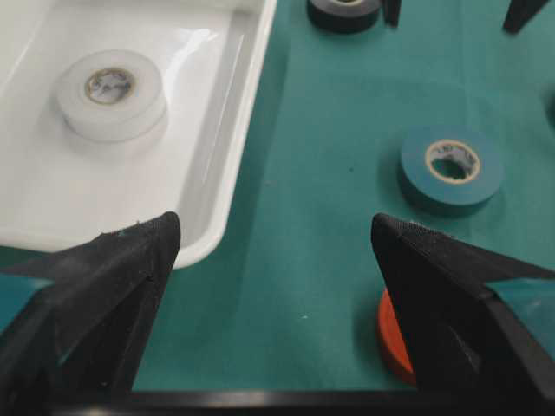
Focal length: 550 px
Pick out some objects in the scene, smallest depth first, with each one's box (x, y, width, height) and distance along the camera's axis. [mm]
- white plastic tray: [0, 0, 277, 268], 385 mm
- blue tape roll: [401, 127, 103, 89], 397 mm
- white tape roll: [57, 50, 109, 92], 409 mm

